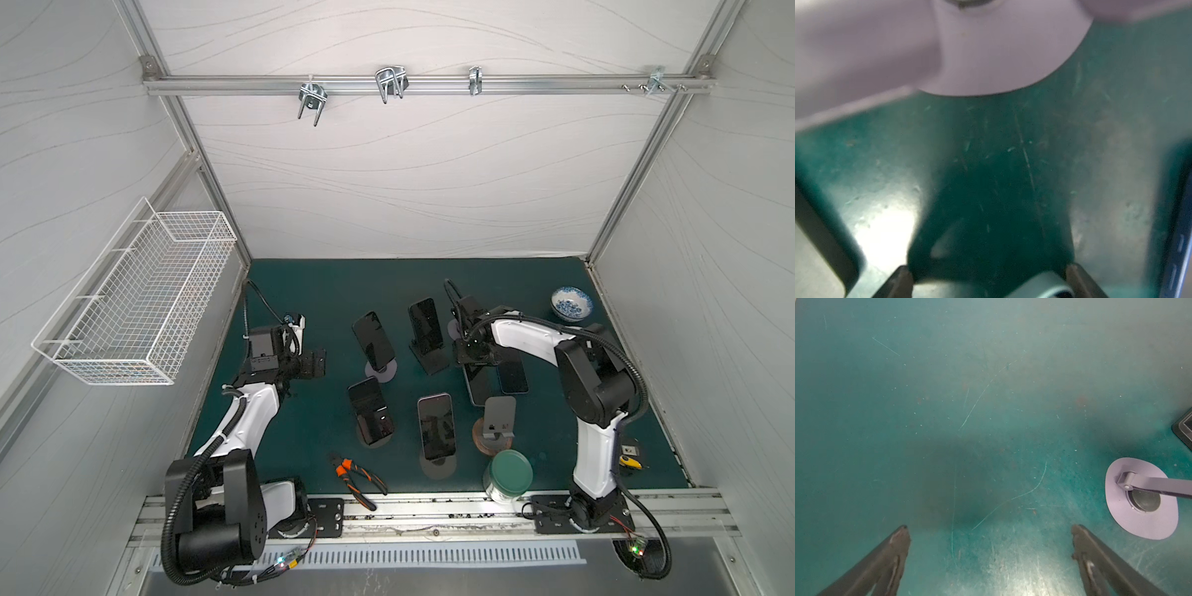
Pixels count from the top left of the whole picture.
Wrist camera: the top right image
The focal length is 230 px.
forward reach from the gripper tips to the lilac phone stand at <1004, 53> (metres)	0.019
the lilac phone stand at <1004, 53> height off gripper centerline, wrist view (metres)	up by 0.079
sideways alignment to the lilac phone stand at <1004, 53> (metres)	right by 0.007
